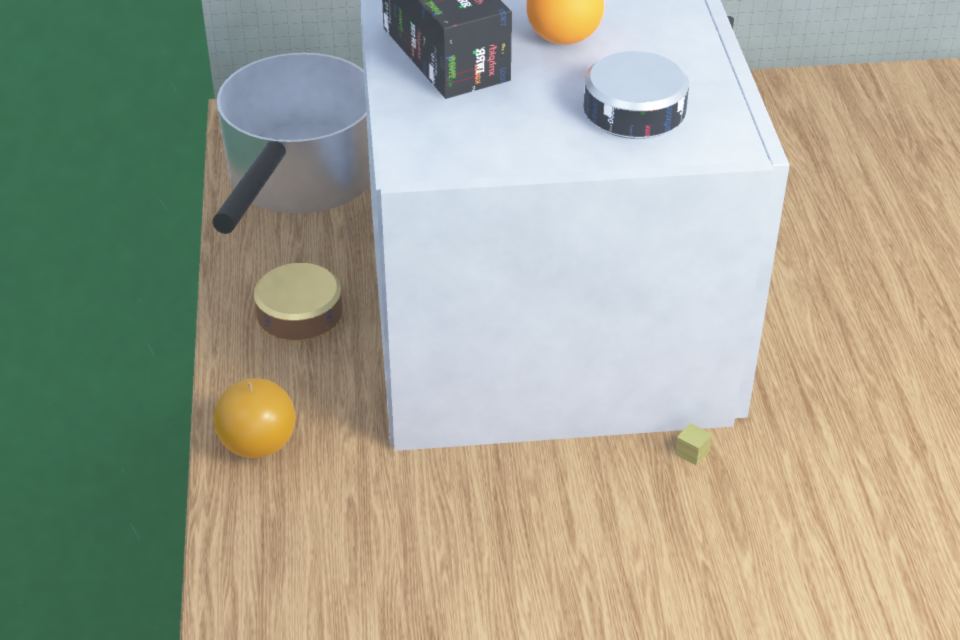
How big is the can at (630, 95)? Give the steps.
Real size ~ 8.3 cm
Edge pixels: (584, 95), (687, 95)
Size in pixels = 687 - 584 = 103 px
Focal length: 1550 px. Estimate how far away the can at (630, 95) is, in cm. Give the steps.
Distance from the camera = focal length * real size / size in pixels = 1550 * 8.3 / 103 = 124.9 cm
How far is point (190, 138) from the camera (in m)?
2.846
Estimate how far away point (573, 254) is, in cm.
126.2
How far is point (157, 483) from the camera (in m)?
2.213
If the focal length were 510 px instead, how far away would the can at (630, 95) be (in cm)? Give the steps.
Distance from the camera = focal length * real size / size in pixels = 510 * 8.3 / 103 = 41.1 cm
